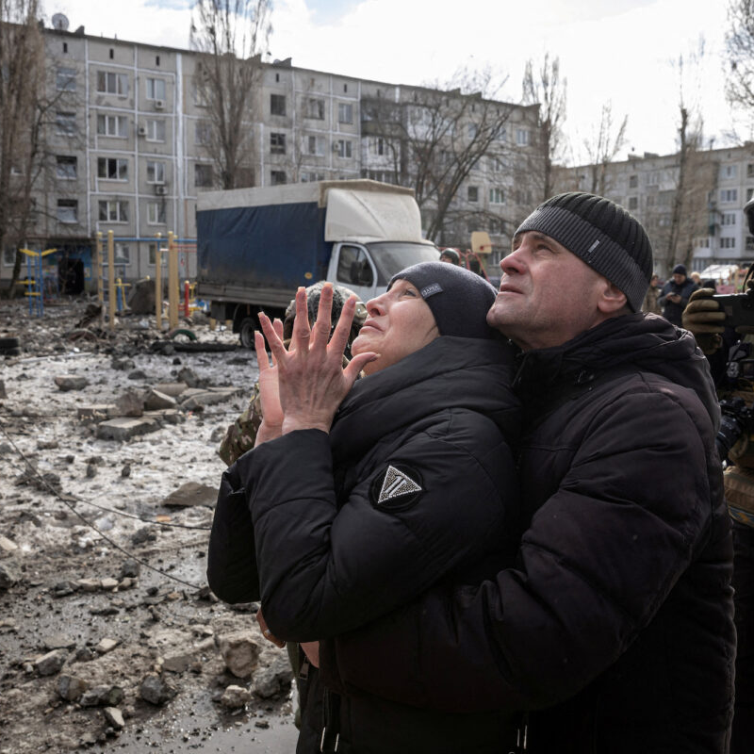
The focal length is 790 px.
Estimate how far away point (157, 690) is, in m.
3.539
